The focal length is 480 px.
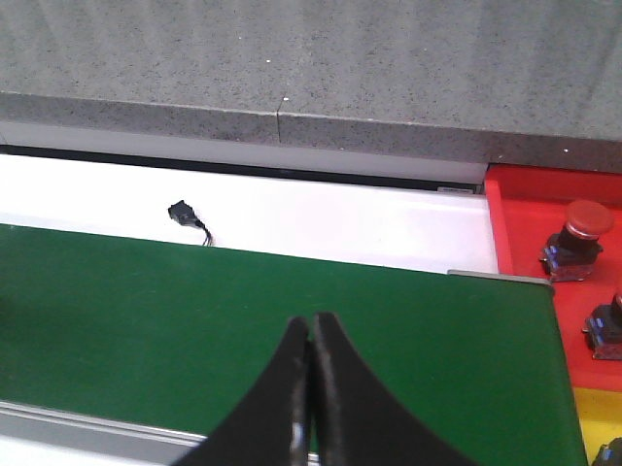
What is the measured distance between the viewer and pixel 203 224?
512 mm

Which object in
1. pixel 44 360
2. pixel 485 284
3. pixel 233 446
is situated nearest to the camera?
pixel 233 446

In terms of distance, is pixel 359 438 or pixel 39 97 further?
pixel 39 97

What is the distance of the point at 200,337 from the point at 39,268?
0.154m

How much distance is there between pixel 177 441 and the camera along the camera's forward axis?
299 millimetres

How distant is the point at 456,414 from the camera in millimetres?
302

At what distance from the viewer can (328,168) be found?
55.5 centimetres

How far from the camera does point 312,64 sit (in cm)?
56.3

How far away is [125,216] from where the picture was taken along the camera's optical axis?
529mm

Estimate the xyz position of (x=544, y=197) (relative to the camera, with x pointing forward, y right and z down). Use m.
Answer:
(0.517, 0.254, -0.026)

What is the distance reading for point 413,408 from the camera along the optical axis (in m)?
0.305

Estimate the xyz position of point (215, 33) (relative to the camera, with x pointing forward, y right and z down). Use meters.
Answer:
(0.626, -0.120, -0.245)

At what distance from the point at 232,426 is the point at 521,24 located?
2.264ft

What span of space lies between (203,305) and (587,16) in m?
0.627

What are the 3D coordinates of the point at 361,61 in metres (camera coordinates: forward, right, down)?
(0.567, 0.063, -0.189)

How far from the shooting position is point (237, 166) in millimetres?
576

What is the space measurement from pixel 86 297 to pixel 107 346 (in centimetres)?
5.0

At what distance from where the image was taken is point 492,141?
1.546ft

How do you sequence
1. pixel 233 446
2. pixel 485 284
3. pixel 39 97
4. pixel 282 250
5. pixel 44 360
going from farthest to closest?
1. pixel 39 97
2. pixel 282 250
3. pixel 485 284
4. pixel 44 360
5. pixel 233 446

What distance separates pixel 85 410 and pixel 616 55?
0.645m

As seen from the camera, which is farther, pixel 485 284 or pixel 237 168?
pixel 237 168

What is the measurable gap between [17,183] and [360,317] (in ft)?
1.497
